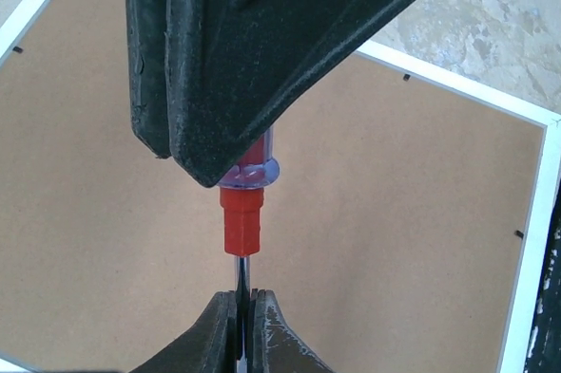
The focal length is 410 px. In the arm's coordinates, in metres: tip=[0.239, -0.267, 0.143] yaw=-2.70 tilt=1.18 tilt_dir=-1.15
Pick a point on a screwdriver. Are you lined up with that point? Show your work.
Screwdriver: pixel (241, 218)
Spot straight below the gripper: (247, 300)
Gap right in the picture ~ -0.002 m
Gap up in the picture ~ 0.014 m
Picture right, in the arm's axes = (cos(yaw), sin(yaw)) = (cos(-2.70), sin(-2.70)) = (-0.904, -0.427)
Picture up, in the arm's axes = (-sin(yaw), cos(yaw)) = (0.427, -0.904)
Move = gap right * picture right + gap up * picture up = -0.002 * (-0.904, -0.427) + 0.014 * (0.427, -0.904) = (0.008, -0.012) m
Goal = tip + move = (0.239, -0.267) + (0.008, -0.012) = (0.247, -0.279) m
Length of the move = sqrt(0.008**2 + (-0.012)**2) = 0.014 m
Lined up (within 0.02 m)? 0.014 < 0.02, so yes
